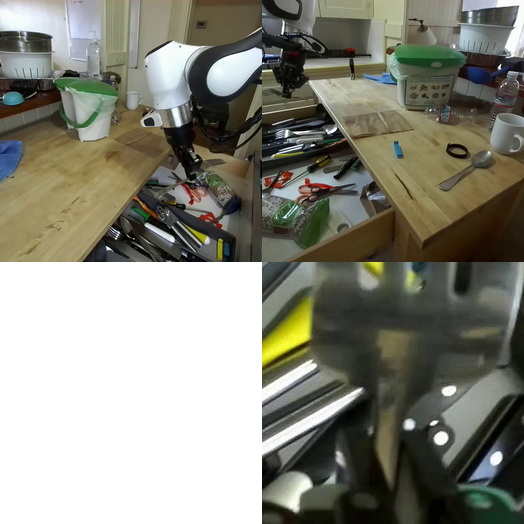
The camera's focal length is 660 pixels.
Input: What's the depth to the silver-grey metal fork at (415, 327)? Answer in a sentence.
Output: Relative to the camera, the silver-grey metal fork at (415, 327) sits at a depth of 14.1 centimeters.
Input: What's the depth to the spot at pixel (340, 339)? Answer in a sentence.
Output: Relative to the camera, the spot at pixel (340, 339) sits at a depth of 14.1 centimeters.
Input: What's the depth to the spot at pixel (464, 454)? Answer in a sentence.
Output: Relative to the camera, the spot at pixel (464, 454) sits at a depth of 45.1 centimeters.
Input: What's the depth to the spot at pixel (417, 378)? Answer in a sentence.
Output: Relative to the camera, the spot at pixel (417, 378) sits at a depth of 14.9 centimeters.
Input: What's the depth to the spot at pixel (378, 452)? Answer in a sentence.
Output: Relative to the camera, the spot at pixel (378, 452) sits at a depth of 15.7 centimeters.
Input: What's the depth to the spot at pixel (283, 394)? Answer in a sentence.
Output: Relative to the camera, the spot at pixel (283, 394) sits at a depth of 39.3 centimeters.
